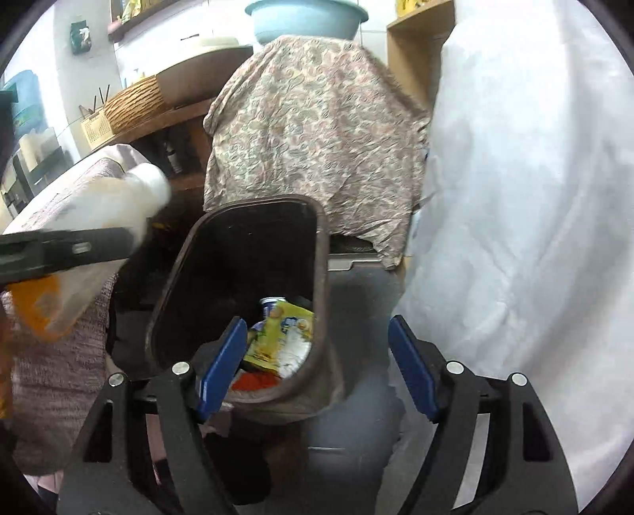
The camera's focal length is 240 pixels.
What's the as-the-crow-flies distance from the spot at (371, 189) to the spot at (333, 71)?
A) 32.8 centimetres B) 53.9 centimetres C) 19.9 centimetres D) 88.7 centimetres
A
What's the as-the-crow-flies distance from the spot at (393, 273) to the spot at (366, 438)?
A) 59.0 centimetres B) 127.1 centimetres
A
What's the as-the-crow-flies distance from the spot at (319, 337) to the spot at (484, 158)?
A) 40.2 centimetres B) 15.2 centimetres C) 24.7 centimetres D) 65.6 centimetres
C
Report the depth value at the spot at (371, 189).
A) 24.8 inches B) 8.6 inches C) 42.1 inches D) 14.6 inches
A
